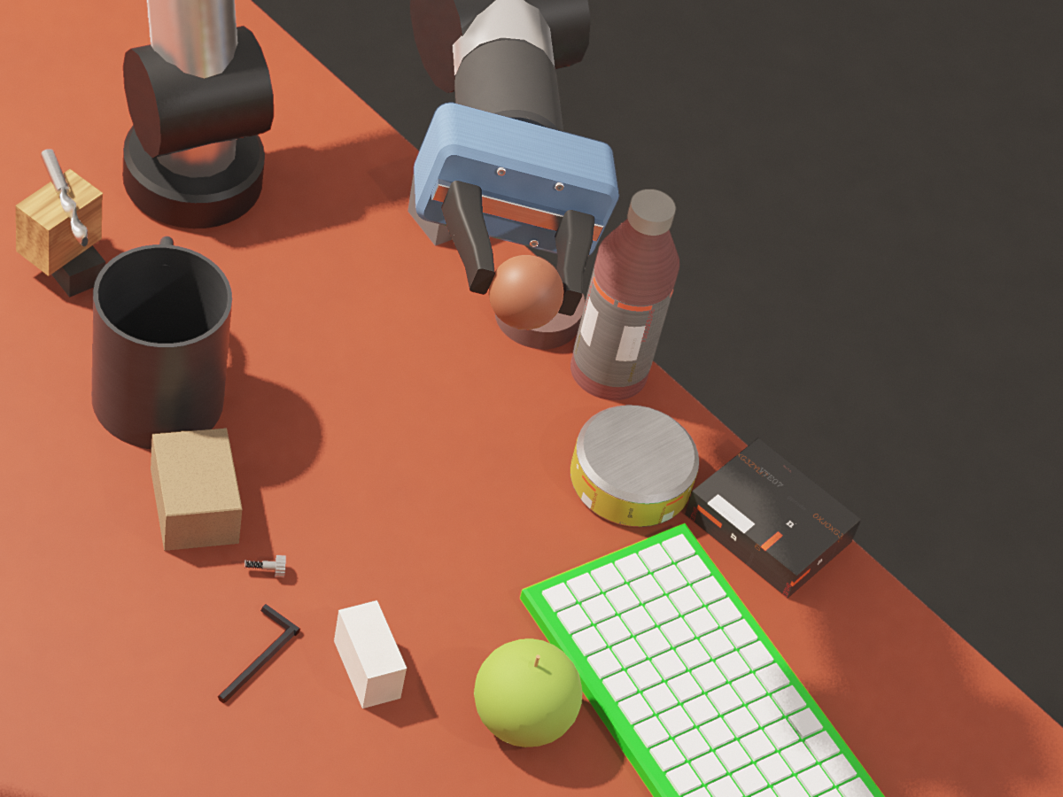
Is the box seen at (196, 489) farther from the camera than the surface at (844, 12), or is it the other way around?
surface at (844, 12)

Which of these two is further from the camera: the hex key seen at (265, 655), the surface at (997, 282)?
surface at (997, 282)

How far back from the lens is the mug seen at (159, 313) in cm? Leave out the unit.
168

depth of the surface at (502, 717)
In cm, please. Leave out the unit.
152

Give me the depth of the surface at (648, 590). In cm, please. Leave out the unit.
162

